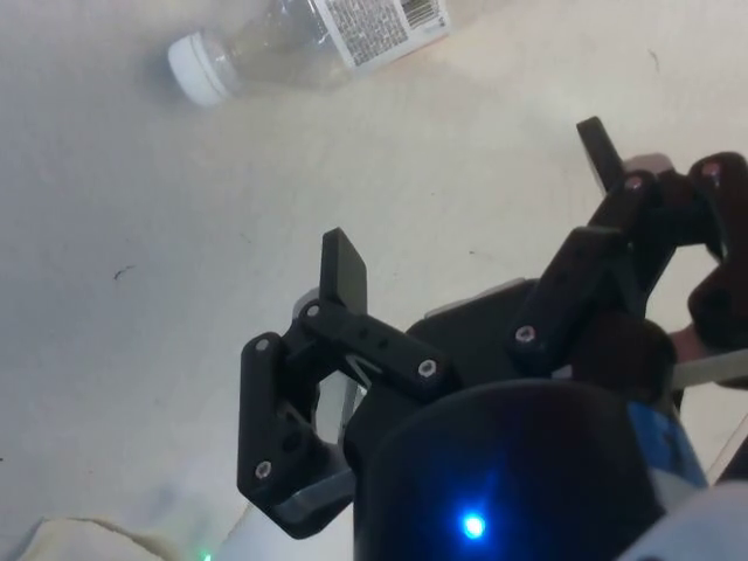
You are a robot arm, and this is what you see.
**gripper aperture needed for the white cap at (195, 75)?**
1.8 cm

